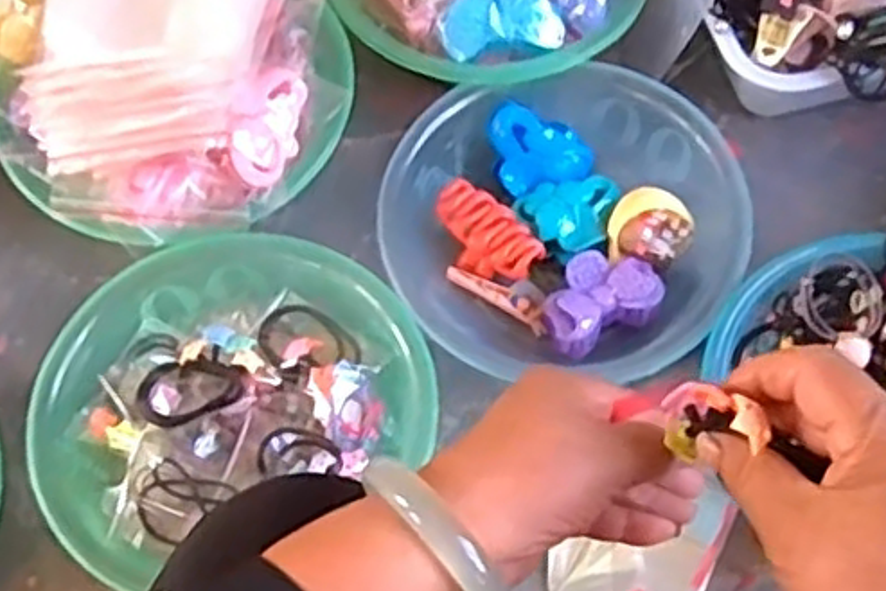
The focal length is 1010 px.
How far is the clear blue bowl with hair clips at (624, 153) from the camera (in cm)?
69.5
